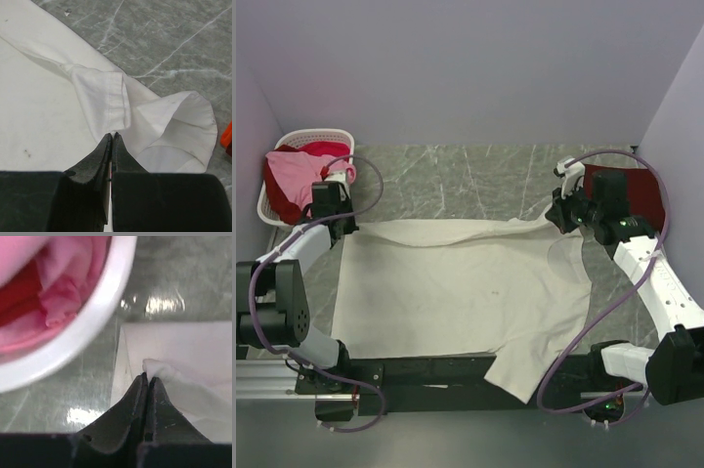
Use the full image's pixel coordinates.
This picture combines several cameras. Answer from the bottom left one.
In this image, the depth of the point at (84, 411) is roughly 8.7 inches.
As the crow flies, the point at (205, 363) to the point at (84, 411) is 3.6 inches.
The point at (154, 337) lies at roughly 8.2 inches from the camera.
Of the point at (204, 281) and the point at (9, 317), the more distant from the viewpoint is the point at (204, 281).
The distance between the lens and the point at (159, 293) is 8.1 inches.
